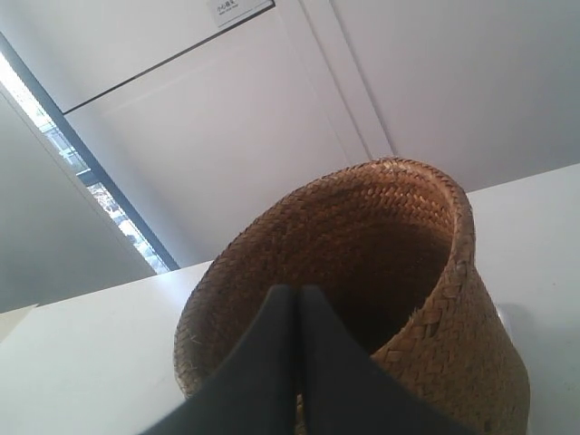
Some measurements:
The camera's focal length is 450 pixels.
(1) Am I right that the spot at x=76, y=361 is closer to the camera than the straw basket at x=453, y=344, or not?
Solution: no
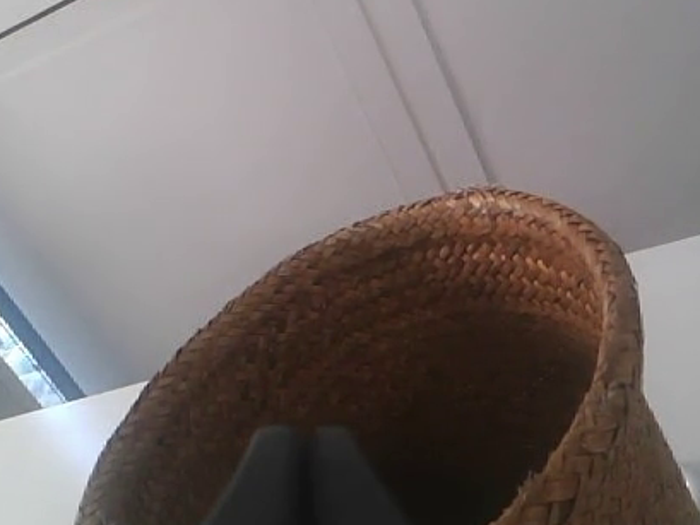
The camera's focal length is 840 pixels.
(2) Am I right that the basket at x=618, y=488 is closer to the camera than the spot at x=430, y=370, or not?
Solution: yes
